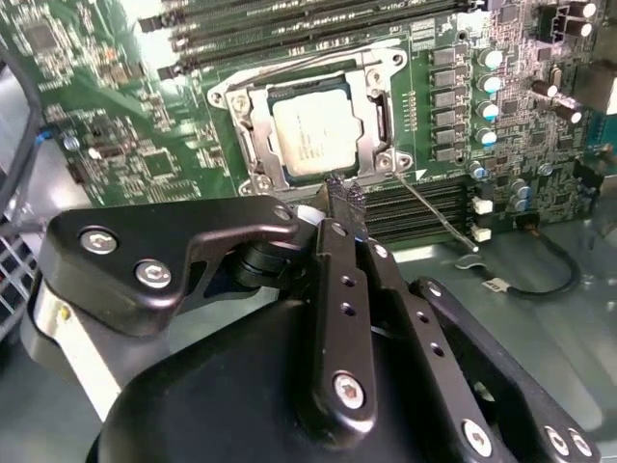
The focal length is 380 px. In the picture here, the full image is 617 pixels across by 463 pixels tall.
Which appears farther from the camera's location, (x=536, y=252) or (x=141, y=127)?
(x=536, y=252)

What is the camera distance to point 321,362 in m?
0.065

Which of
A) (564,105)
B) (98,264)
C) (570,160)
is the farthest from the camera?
(570,160)

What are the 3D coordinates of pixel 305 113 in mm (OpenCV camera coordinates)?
(-1, -60, 196)

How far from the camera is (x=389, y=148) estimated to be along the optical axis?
0.211 metres

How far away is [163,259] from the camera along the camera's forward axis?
0.075m

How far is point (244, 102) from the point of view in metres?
0.196

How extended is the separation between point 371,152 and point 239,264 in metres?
0.127

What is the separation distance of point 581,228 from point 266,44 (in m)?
0.217

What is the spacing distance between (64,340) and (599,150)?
26.3 cm

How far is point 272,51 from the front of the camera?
0.607ft

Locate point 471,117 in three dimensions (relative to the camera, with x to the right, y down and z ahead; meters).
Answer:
(0.089, -0.061, 0.206)

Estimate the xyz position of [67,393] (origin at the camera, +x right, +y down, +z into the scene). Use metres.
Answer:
(-0.133, 0.091, 0.210)

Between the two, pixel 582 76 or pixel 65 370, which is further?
pixel 582 76

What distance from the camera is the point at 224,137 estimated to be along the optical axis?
0.693 feet

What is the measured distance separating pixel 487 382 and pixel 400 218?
0.497ft

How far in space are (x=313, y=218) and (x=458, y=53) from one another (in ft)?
0.407

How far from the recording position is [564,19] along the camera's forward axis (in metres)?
0.171

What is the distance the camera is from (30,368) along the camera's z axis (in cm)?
23.3

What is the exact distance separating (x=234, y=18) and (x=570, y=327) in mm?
218

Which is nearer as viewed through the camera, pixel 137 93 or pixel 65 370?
pixel 65 370

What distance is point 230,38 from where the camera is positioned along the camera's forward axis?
181mm

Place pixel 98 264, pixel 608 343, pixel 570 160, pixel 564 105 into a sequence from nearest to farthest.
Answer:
pixel 98 264
pixel 608 343
pixel 564 105
pixel 570 160
